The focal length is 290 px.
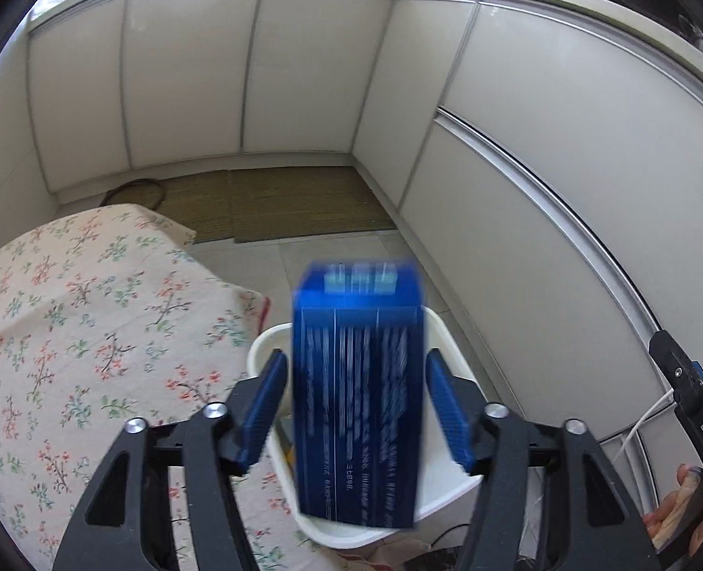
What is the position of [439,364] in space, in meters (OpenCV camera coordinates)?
(0.032, 0.029, 0.098)

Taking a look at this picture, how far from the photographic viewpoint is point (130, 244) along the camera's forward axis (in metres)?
0.29

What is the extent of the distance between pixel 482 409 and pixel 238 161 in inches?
40.04

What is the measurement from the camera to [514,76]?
0.34 metres

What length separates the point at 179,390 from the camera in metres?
0.21

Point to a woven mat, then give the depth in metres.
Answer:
[289, 204], 0.834 metres

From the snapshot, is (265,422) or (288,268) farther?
(288,268)

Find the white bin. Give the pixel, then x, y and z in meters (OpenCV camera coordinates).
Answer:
[444,336], at (0.107, 0.059, 0.315)

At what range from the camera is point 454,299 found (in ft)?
2.11

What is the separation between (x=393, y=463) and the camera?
0.08 metres

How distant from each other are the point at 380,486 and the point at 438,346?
0.26 metres

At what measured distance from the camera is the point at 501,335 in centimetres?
49.6

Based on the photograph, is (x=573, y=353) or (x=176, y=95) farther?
(x=176, y=95)

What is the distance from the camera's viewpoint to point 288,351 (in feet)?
0.94

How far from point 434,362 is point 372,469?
1.74 inches

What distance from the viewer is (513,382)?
0.47m

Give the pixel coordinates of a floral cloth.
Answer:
[80, 330]

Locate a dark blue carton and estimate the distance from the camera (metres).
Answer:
(358, 390), 0.087 metres

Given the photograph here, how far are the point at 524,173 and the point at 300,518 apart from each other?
0.54 metres

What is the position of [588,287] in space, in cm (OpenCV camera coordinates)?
(34.6, 0.3, 31.5)

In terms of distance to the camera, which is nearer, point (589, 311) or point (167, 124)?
point (589, 311)
